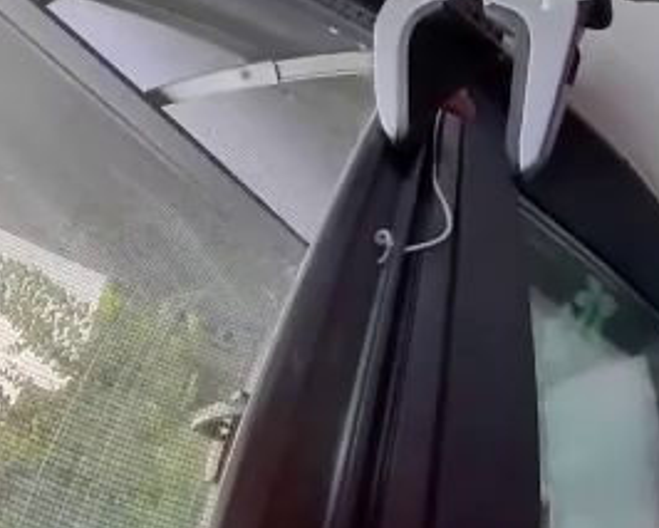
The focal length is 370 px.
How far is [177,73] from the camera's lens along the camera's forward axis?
0.516 meters

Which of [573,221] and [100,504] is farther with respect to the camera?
[573,221]

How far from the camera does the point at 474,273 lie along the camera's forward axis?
144 millimetres

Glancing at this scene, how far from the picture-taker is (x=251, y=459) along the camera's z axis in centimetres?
9.7

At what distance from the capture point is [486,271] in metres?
0.147

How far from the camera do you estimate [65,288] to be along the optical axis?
0.417m

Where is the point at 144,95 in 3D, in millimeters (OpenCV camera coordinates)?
(-260, -241, 525)

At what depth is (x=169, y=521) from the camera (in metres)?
0.368

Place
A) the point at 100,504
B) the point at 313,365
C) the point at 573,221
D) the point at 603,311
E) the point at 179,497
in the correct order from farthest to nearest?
the point at 603,311 → the point at 573,221 → the point at 179,497 → the point at 100,504 → the point at 313,365

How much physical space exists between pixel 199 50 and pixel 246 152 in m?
0.160

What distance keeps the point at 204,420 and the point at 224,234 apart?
28.5 cm

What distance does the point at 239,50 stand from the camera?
1.588 ft

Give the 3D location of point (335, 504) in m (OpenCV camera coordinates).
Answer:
(-0.001, 0.066, 0.091)

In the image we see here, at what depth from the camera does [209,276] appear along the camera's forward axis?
0.558 m

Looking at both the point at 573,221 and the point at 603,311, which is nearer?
the point at 573,221

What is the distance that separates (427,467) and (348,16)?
17.19 inches

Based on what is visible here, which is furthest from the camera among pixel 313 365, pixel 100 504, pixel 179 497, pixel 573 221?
pixel 573 221

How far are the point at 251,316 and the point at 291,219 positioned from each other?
0.575ft

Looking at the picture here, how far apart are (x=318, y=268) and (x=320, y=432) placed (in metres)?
0.057

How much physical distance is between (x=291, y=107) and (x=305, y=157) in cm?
9.3

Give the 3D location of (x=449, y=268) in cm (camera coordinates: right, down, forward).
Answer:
(4.6, 0.1, 14.3)

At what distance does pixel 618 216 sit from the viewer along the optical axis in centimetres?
49.1
